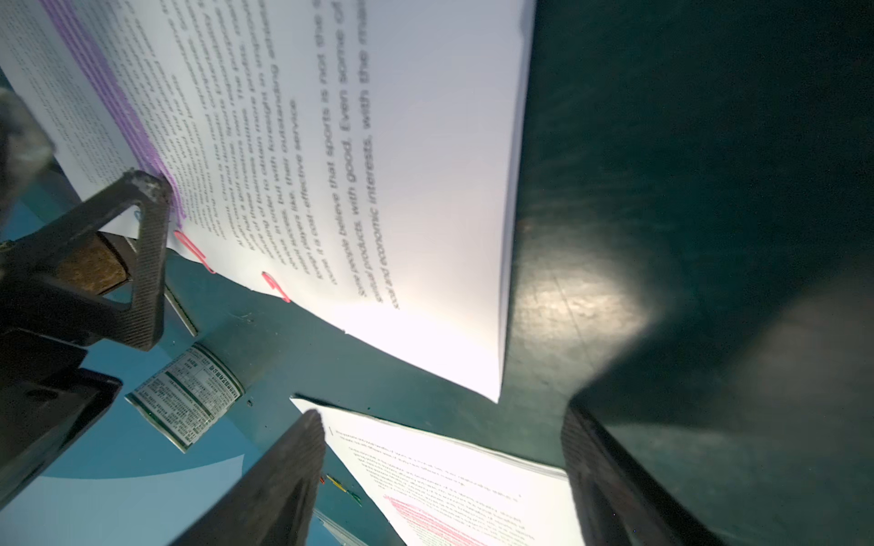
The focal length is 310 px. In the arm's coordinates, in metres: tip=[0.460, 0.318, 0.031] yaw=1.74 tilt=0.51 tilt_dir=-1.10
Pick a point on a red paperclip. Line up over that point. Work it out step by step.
Red paperclip: at (271, 281)
Spot straight below the gripper: (465, 379)
Gap right in the picture: about -0.099 m
Gap up in the picture: about 0.005 m
Picture right, in the arm's axes = (cos(yaw), sin(yaw)) = (cos(1.74), sin(1.74)) = (-0.168, 0.986)
Picture up, in the arm's axes = (-sin(yaw), cos(yaw)) = (-0.986, -0.168)
Move = gap right * picture right + gap up * picture up = -0.099 * (-0.168, 0.986) + 0.005 * (-0.986, -0.168) = (0.012, -0.098) m
Target = tip + move = (0.460, 0.318) + (0.012, -0.098) = (0.472, 0.220) m
Length of the move = sqrt(0.012^2 + (-0.098)^2) = 0.099 m
Lined up already (within 0.02 m)? 0.099 >= 0.02, so no
